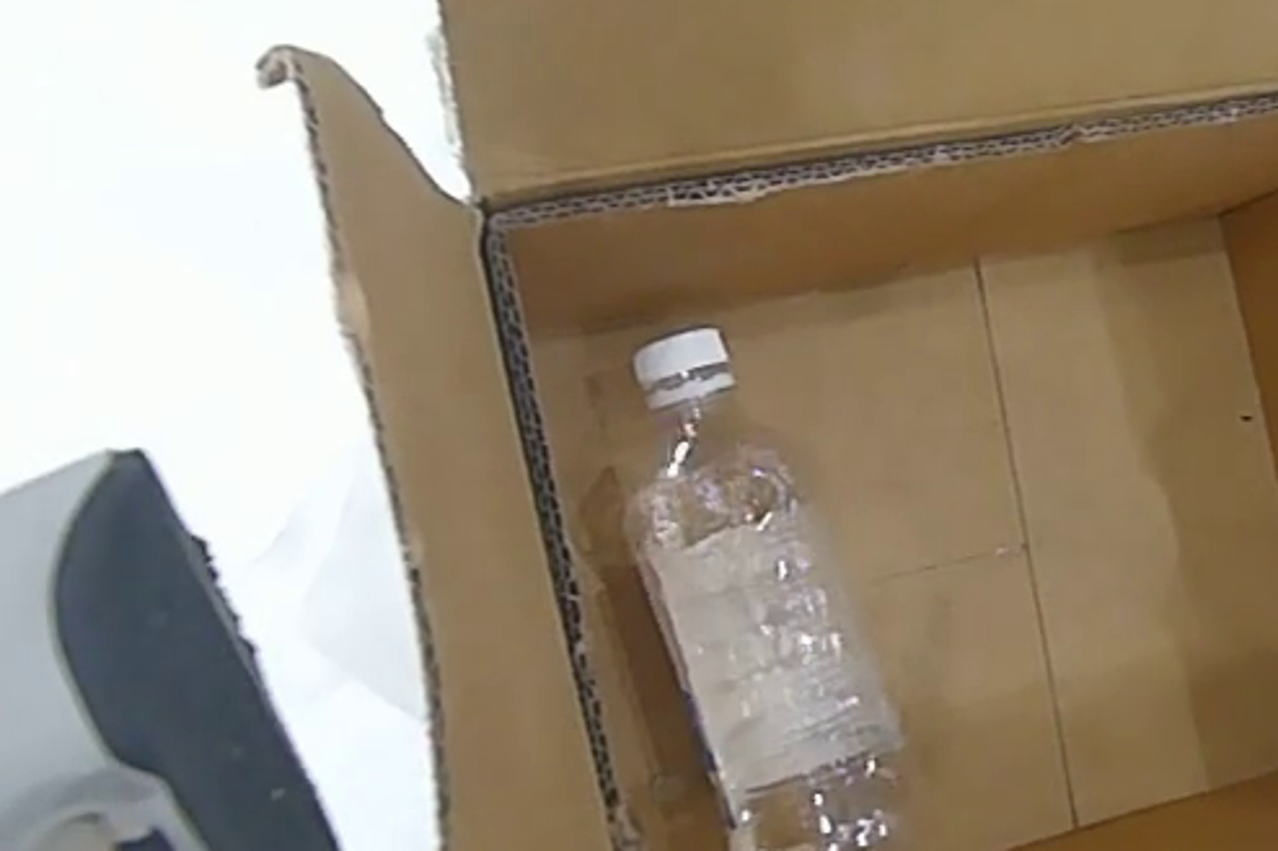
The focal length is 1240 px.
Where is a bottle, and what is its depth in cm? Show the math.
Location: (754, 606)
Opposite edges: (667, 639), (843, 584)
Span in pixels = √((843 - 667)² + (639 - 584)²) = 184 px
Physical span ≈ 6.2 cm
Distance = focal length · physical span / span in pixels = 1240 · 6.2 / 184 = 41.8 cm
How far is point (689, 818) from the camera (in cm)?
42.0
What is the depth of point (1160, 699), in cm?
47.9
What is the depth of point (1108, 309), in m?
0.482
